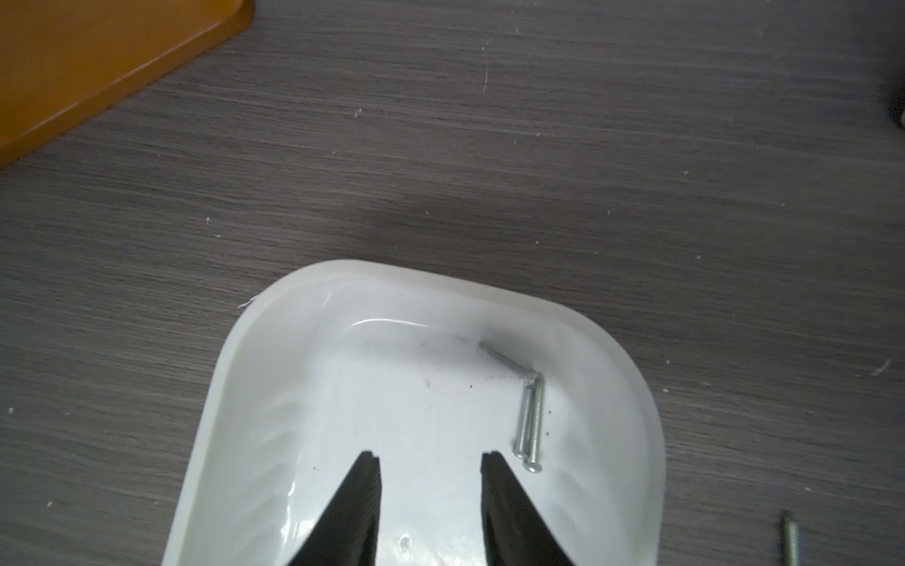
In this image, the small silver screw near column 532, row 464 sits on the gripper's right.
